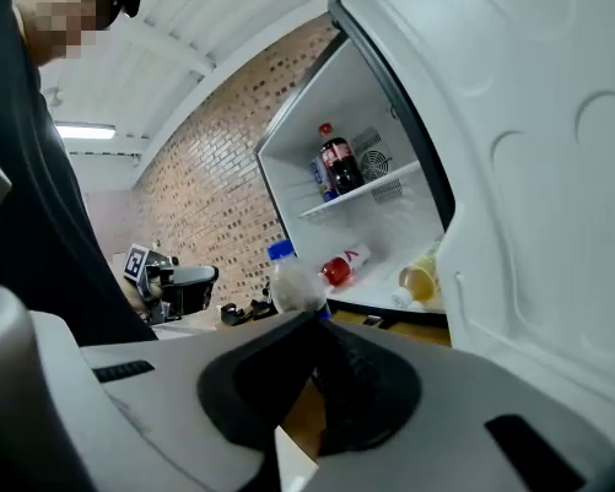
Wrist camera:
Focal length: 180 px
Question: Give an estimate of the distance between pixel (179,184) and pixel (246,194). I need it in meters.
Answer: The Euclidean distance from pixel (179,184) to pixel (246,194) measures 1.03 meters.

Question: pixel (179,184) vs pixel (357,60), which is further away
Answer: Depth comparison of pixel (179,184) and pixel (357,60): the farther is pixel (179,184).

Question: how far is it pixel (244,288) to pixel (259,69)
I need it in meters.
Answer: The distance of pixel (244,288) from pixel (259,69) is about 2.04 meters.

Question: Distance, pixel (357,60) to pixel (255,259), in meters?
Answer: From pixel (357,60) to pixel (255,259) it is 1.62 meters.

